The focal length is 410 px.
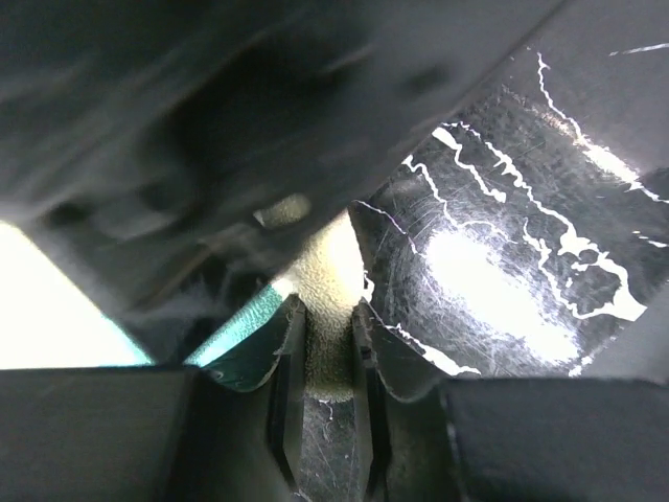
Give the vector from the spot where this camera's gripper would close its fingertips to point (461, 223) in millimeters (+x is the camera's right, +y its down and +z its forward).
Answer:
(49, -31, 2)

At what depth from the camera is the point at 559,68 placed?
14.4cm

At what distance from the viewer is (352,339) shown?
13.4 centimetres

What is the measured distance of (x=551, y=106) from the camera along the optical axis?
0.476ft

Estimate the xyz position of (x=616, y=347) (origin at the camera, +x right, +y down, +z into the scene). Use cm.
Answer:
(10.3, 3.4, 14.8)

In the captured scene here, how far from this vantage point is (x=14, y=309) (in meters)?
0.16

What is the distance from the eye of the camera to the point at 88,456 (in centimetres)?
3.0

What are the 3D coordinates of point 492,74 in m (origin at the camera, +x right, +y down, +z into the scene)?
(0.057, -0.066, 0.147)

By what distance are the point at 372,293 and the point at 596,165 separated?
0.09 metres

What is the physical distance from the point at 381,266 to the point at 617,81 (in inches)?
4.17

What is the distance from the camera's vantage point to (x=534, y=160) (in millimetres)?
147

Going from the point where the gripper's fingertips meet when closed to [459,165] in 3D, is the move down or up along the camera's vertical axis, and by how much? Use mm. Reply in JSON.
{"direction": "up", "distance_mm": 52}

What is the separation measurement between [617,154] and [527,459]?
0.495ft

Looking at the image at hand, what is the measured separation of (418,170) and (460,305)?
5.3cm

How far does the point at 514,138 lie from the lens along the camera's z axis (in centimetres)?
14.7

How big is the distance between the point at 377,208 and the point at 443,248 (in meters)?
0.03

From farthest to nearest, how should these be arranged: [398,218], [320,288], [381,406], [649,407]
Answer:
1. [398,218]
2. [320,288]
3. [381,406]
4. [649,407]

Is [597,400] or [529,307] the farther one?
[529,307]

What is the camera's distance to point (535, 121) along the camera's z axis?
0.15 meters

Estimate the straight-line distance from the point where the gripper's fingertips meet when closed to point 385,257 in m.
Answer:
0.03

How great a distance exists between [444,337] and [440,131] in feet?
0.25

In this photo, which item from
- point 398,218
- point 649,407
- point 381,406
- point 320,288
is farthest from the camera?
point 398,218

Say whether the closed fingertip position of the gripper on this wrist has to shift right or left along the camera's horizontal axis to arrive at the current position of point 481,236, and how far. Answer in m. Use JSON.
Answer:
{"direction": "right", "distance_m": 0.056}

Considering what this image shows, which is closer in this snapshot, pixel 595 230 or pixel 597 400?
pixel 597 400

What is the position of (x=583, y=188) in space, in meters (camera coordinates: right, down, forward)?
(0.089, -0.024, 0.145)

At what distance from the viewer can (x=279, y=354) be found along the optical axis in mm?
91
